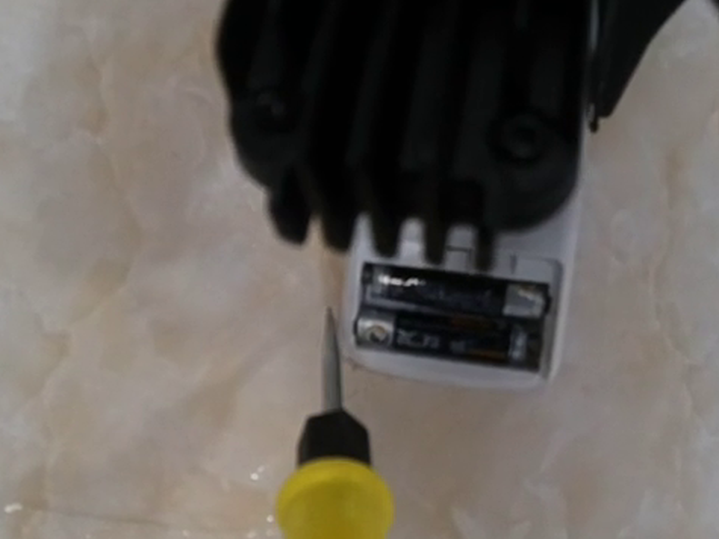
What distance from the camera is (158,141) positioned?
0.18 m

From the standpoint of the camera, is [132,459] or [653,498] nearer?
[132,459]

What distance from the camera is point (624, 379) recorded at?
0.746 feet

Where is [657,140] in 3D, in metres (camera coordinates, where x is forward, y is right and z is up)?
(0.225, 0.091, 0.039)

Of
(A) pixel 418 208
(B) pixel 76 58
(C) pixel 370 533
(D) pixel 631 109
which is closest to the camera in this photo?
(A) pixel 418 208

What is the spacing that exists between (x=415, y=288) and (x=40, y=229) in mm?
92

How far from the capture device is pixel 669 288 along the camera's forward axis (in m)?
0.23

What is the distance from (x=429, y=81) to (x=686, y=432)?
21.2cm

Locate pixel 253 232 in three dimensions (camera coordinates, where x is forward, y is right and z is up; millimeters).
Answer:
(192, -27, 9)

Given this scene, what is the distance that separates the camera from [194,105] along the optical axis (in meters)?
0.19

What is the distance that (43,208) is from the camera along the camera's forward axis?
177 millimetres

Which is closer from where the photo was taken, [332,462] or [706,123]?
[332,462]

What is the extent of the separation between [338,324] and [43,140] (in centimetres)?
8.8

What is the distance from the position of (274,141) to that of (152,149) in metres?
0.12

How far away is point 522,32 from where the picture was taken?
6.1 cm

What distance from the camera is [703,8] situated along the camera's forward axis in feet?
0.74

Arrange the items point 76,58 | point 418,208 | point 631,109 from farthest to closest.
1. point 631,109
2. point 76,58
3. point 418,208

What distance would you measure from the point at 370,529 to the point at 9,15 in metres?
0.14

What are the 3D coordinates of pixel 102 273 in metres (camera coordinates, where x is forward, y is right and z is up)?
(0.182, -0.063, -0.001)

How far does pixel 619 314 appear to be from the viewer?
22.5 cm

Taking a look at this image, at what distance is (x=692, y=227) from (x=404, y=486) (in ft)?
0.39

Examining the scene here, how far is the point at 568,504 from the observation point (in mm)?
225
